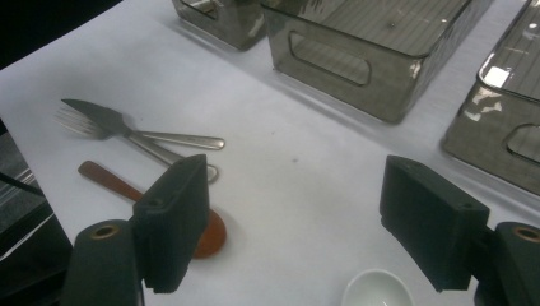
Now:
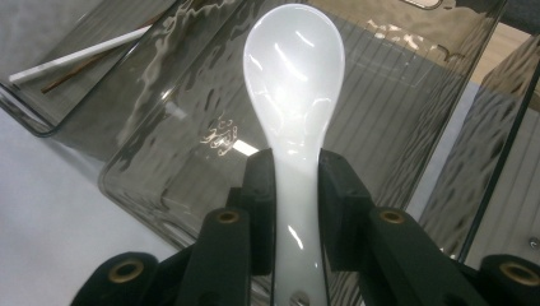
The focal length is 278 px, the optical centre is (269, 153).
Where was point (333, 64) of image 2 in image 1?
out of view
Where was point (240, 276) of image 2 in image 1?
on the gripper
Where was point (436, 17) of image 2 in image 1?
out of view
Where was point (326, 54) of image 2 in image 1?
out of view
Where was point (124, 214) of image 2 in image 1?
[248, 76]
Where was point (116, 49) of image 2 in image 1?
out of view
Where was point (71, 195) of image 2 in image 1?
[211, 67]
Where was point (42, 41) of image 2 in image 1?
out of view
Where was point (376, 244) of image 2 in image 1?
on the gripper
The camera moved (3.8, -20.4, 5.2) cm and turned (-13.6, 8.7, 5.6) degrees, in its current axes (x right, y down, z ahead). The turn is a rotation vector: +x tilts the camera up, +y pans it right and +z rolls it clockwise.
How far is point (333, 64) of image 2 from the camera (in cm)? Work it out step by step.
In image 1: out of view, so can't triangulate
Depth by eye ≈ 8.9 cm
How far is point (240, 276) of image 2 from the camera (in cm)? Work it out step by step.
In image 1: it moves with the camera, so can't triangulate
Depth by eye ≈ 5.1 cm
